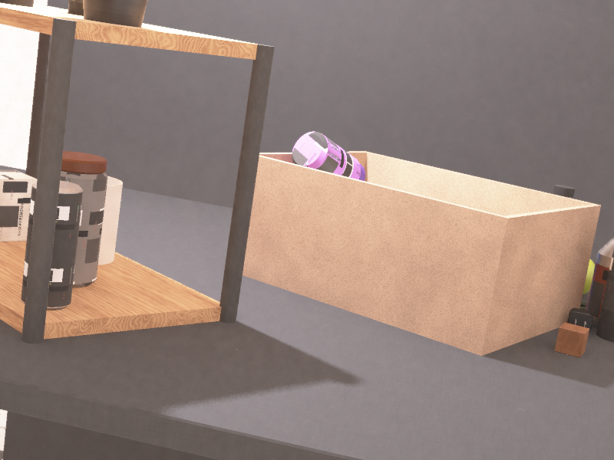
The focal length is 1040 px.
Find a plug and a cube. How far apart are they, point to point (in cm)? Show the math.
Plug: at (580, 317), depth ≈ 142.1 cm
Cube: at (572, 340), depth ≈ 130.0 cm
Difference in the image plane ≈ 4.6 cm
Depth difference = 142.1 - 130.0 = 12.1 cm
Straight-line distance = sqrt(difference in the image plane^2 + depth difference^2) = sqrt(4.6^2 + 12.1^2) = 12.9 cm
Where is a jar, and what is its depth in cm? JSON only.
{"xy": [325, 156], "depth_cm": 144.8}
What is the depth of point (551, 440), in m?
1.001
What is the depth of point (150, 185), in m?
2.157
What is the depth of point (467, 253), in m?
1.245
